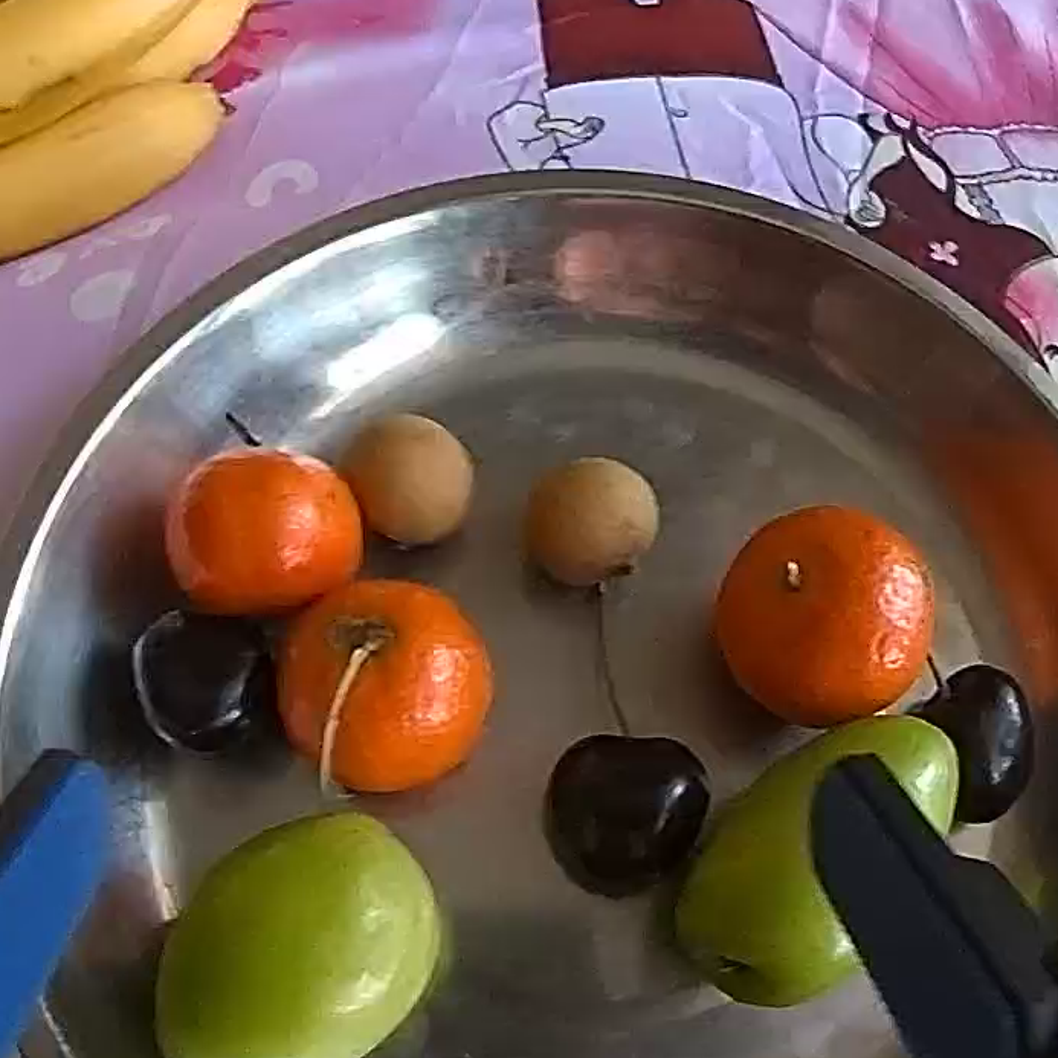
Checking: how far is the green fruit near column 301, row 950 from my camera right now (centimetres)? 12.9 cm
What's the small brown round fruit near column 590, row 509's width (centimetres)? 2.7 cm
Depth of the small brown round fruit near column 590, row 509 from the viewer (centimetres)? 17.7 cm
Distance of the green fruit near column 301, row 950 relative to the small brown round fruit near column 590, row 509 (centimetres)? 9.5 cm
